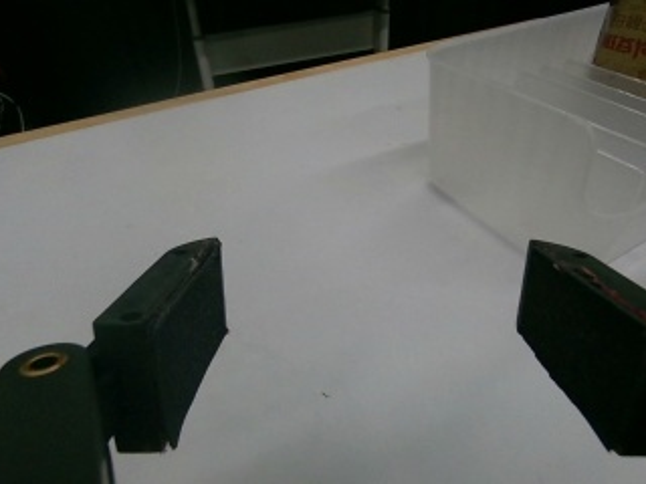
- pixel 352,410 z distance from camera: 188 mm.
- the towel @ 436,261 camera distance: Not in frame.
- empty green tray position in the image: No empty green tray in this image.
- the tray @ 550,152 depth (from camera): 208 mm.
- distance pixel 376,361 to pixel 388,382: 12 mm.
